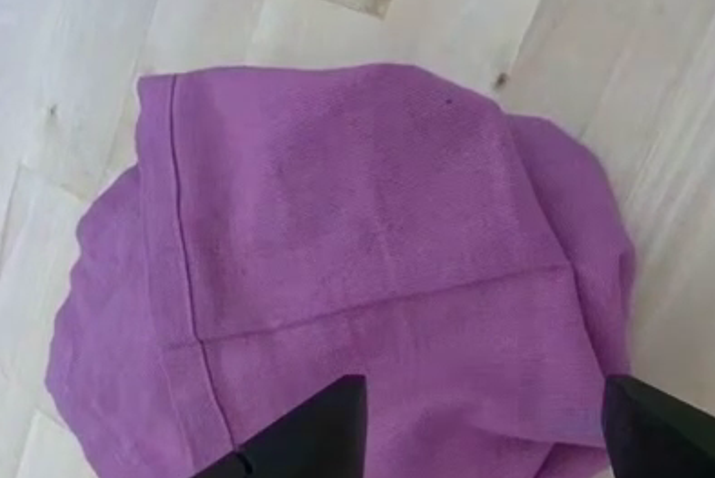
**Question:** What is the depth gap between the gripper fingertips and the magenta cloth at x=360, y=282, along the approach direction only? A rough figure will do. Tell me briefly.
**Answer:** I'd say 6 cm.

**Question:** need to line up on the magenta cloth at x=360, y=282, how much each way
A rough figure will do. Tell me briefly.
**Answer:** The move is 3 cm left and 0 cm up.

